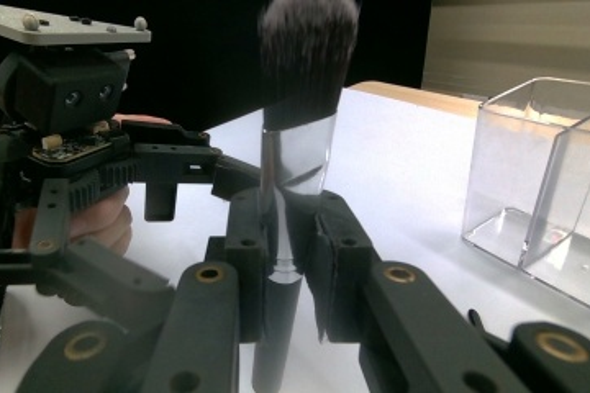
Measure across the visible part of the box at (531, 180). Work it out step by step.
Real span ≈ 12.1 cm
Endpoints: (531, 81), (531, 275)
Apparent span = 275 - 81 = 194 px
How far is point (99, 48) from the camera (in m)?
0.177
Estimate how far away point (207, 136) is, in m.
0.223
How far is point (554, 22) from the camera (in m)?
1.131
